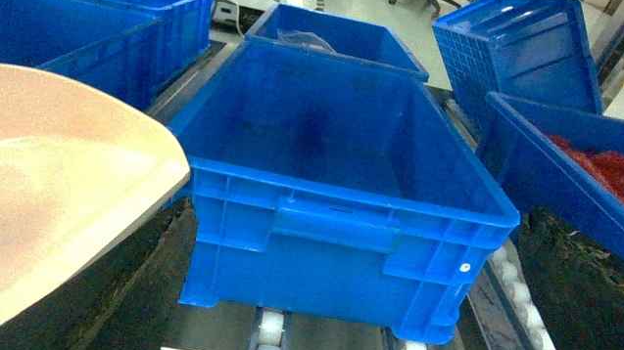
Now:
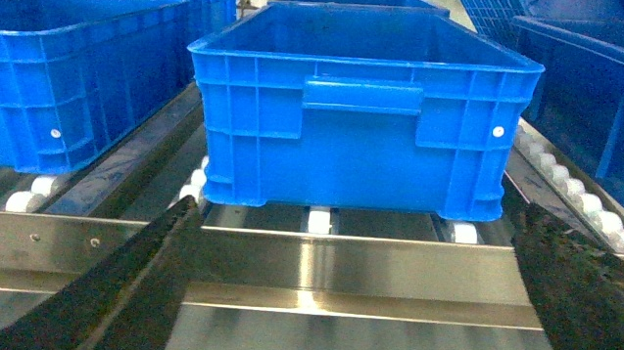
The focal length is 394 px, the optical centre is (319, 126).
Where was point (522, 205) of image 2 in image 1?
[474, 327]
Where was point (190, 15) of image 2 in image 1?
[160, 30]
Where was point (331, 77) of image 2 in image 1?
[307, 203]
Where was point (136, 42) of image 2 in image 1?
[95, 76]
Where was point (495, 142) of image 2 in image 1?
[460, 276]
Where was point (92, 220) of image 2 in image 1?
hidden
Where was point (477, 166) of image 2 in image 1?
[439, 296]
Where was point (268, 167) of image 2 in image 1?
[225, 271]
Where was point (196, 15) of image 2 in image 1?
[166, 29]
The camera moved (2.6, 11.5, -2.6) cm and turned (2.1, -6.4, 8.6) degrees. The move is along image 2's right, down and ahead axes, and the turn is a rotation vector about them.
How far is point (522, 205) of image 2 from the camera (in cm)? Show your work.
In image 1: (474, 327)
Lens distortion: small
Without the rotation = (474, 327) rotated by (-2.1, 6.4, -8.6) degrees = (563, 327)
Disparity in y = 327 − 205 = 122 px
Pixels from centre = 327 − 126 = 201 px
Depth = (focal length × move down − pixels from centre × move ahead) ÷ disparity = (394 × 11.5 − 201 × (-2.6)) ÷ 122 = (4531 − (-522.6)) ÷ 122 = 5053.6 ÷ 122 = 41.4 cm
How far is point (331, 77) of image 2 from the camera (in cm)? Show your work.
In image 1: (307, 203)
Lens distortion: small
Without the rotation = (307, 203) rotated by (-2.1, 6.4, -8.6) degrees = (364, 216)
Disparity in y = 216 − 77 = 139 px
Pixels from centre = 216 − 126 = 90 px
Depth = (focal length × move down − pixels from centre × move ahead) ÷ disparity = (394 × 11.5 − 90 × (-2.6)) ÷ 139 = (4531 − (-234)) ÷ 139 = 4765 ÷ 139 = 34.3 cm
